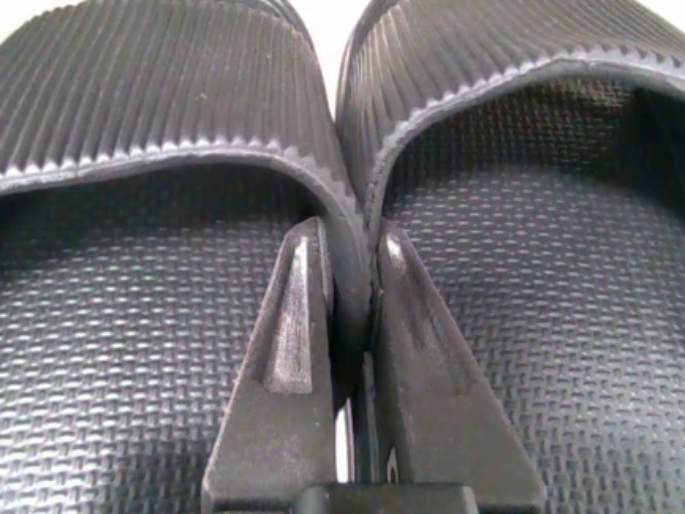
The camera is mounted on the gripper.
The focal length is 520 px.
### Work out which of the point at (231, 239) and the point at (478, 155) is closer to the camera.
the point at (231, 239)

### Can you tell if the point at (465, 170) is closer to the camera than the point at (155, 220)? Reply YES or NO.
NO

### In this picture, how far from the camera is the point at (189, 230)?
5.3 in

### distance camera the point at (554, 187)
6.5 in

